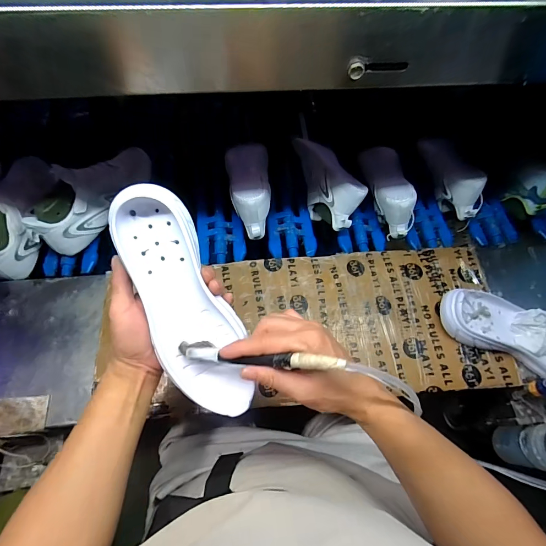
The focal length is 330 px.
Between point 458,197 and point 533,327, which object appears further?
point 458,197

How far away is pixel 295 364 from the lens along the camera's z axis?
30.3cm

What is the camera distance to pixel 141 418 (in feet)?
1.196

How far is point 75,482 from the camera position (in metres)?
0.309

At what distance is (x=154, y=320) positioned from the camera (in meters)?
0.364

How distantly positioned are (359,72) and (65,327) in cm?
55.0

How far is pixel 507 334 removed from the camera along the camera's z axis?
0.541m

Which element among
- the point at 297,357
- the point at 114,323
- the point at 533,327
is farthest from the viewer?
the point at 533,327

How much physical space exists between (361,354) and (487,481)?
0.792 ft

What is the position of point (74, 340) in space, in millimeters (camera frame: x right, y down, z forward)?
(-317, 108, 533)

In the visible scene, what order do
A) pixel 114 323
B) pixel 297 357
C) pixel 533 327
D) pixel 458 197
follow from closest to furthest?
pixel 297 357 < pixel 114 323 < pixel 533 327 < pixel 458 197

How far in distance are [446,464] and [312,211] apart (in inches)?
19.94

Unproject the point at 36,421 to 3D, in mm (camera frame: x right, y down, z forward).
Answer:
(-340, 214, 481)

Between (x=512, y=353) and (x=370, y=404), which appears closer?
(x=370, y=404)

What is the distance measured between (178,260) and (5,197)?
0.431m

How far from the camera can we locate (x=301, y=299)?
1.864 ft

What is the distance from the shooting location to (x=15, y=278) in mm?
586

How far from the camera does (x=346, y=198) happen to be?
0.620 metres

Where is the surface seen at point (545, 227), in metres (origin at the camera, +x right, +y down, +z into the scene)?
(0.574, -0.096, 0.706)

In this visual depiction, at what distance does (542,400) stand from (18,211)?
3.233ft

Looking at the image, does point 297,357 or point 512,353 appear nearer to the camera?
point 297,357

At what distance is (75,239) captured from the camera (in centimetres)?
58.8

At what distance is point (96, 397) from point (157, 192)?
22.5 centimetres
